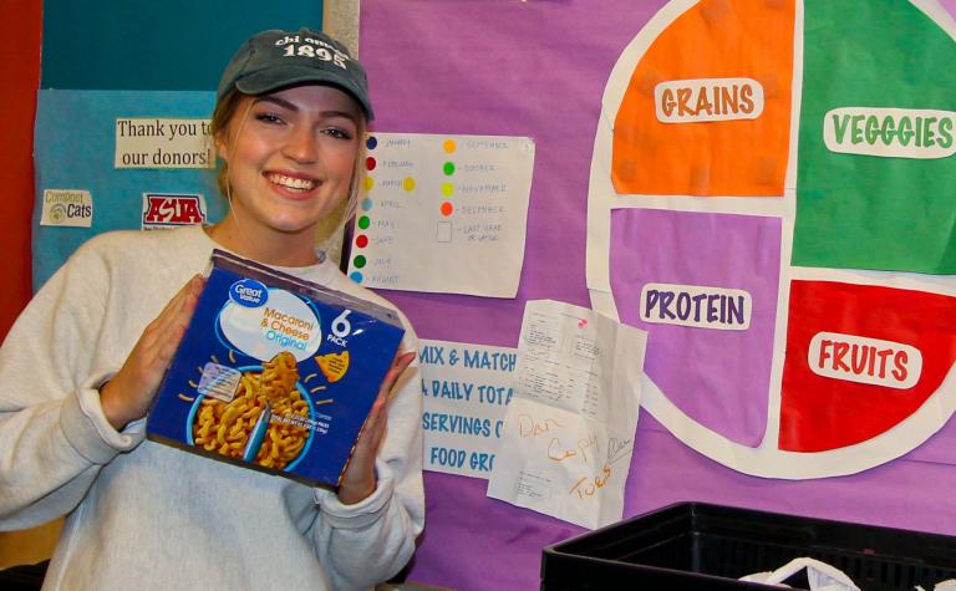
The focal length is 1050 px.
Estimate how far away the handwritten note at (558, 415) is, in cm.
153.3
